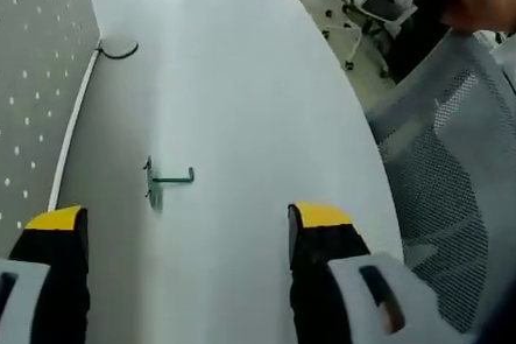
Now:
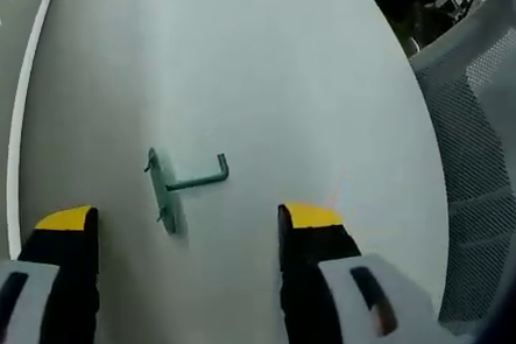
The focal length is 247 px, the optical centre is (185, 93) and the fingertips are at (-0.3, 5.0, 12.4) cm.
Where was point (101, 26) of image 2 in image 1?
[129, 86]
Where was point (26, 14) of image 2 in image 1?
[73, 76]
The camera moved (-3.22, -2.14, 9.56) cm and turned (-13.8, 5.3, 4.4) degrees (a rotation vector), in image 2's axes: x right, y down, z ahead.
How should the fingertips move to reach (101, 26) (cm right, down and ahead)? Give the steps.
In image 1: (129, 86)
Lens distortion: small
Without the rotation = (129, 86) rotated by (13.8, -5.3, -4.4) degrees = (99, 29)
Parallax in y = 29 − 26 = 3 px, too small to triangulate
Depth ≈ 17.6 cm
Right of the camera ≈ -6.4 cm
Down from the camera ≈ -5.1 cm
Offset = (right, down, depth) − fingertips = (-6.4, -5.1, 17.6) − (-0.3, 5.0, 12.4) = (-6.1, -10.1, 5.2) cm
Would closing now pinch that exact spot? no
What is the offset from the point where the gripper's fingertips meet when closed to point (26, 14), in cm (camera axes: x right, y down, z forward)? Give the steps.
In image 1: (73, 76)
Lens distortion: too large to triangulate
Depth ≈ 15.0 cm
Right of the camera ≈ -12.0 cm
Down from the camera ≈ -5.9 cm
Offset = (right, down, depth) − fingertips = (-12.0, -5.9, 15.0) − (-0.3, 5.0, 12.4) = (-11.7, -10.9, 2.6) cm
Would closing now pinch that exact spot? no
